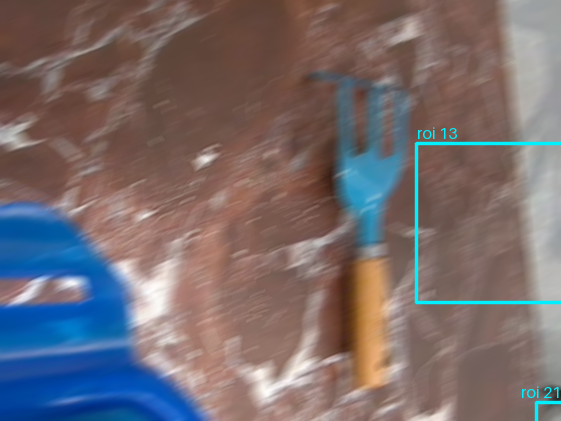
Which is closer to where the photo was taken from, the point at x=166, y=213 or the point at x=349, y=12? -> the point at x=166, y=213
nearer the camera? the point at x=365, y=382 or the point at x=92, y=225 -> the point at x=92, y=225
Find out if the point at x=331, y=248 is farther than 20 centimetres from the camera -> yes
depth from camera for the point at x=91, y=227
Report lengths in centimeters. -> about 24.0 centimetres
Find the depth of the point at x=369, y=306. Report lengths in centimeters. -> about 36.5 centimetres
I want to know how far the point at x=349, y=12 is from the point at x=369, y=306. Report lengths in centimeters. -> about 19.1 centimetres
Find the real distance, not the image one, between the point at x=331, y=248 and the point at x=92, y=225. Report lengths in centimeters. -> about 17.8 centimetres
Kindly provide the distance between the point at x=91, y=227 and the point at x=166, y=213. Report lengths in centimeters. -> about 4.4 centimetres
